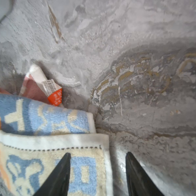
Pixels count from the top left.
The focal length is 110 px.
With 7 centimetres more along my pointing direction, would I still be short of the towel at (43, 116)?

No.

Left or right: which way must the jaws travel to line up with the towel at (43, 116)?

Left.

